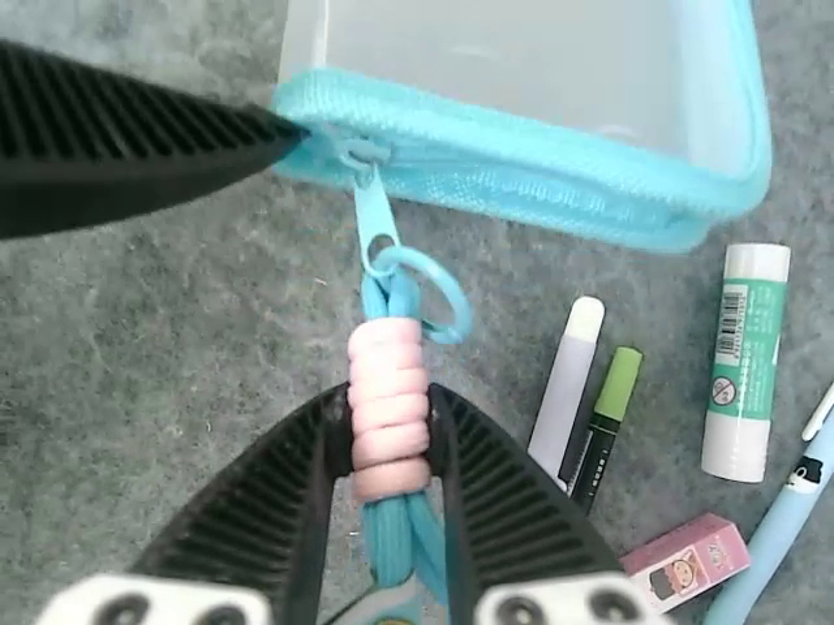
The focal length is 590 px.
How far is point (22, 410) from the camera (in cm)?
19.3
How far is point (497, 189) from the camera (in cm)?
15.9
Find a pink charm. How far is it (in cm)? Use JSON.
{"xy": [387, 422], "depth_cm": 11.8}
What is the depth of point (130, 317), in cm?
19.6
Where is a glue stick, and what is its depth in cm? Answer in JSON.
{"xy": [746, 358], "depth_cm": 20.1}
